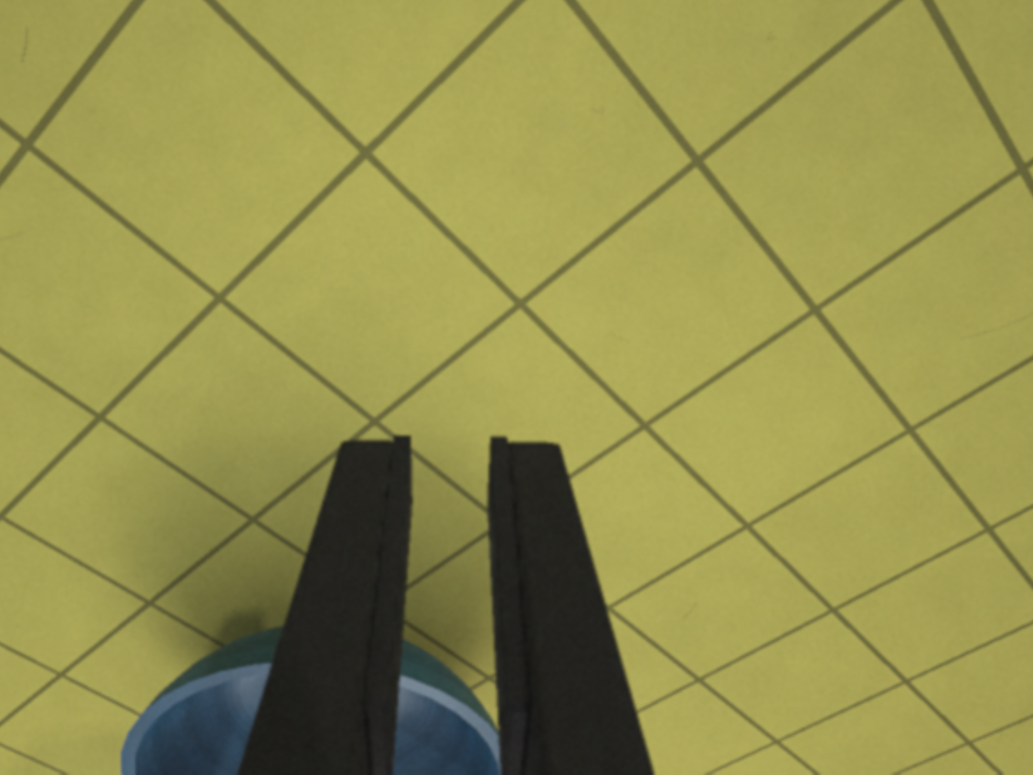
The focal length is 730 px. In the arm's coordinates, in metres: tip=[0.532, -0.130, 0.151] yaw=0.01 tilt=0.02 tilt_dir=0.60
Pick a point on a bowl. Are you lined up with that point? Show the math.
Bowl: pixel (229, 710)
Spot straight below the gripper: (448, 267)
Error right in the image ≈ -0.053 m
Error up in the image ≈ -0.115 m
Image right, in the arm's axes = (cos(yaw), sin(yaw)) = (cos(0.01), sin(0.01)) = (1.000, 0.010)
Image up, in the arm's axes = (-sin(yaw), cos(yaw)) = (-0.010, 1.000)
Move = error right × image right + error up × image up = -0.053 × (1.000, 0.010) + (-0.115) × (-0.010, 1.000) = (-0.052, -0.116) m
Goal = tip + move = (0.532, -0.130) + (-0.052, -0.116) = (0.480, -0.246) m
Length of the move = √((-0.052)² + (-0.116)²) = 0.127 m
Lined up (within 0.02 m)? 0.127 ≥ 0.02, so no
